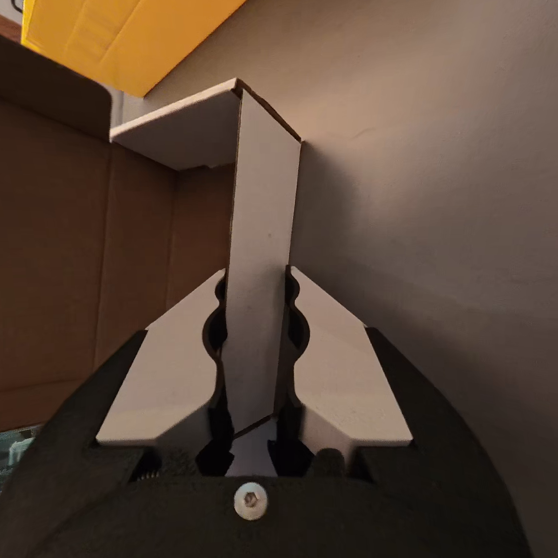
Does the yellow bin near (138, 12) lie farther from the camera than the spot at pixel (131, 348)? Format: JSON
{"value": true}
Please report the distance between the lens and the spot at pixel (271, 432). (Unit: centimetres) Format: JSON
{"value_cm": 15.9}
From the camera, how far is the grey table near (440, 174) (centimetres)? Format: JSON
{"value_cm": 11.7}
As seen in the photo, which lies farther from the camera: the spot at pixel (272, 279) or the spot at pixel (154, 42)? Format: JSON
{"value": "spot at pixel (154, 42)"}
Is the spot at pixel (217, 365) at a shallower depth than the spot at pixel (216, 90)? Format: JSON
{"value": true}
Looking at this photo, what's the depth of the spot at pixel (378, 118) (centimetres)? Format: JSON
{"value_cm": 13.6}
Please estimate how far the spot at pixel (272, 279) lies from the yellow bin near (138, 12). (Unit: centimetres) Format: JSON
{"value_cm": 21.9}
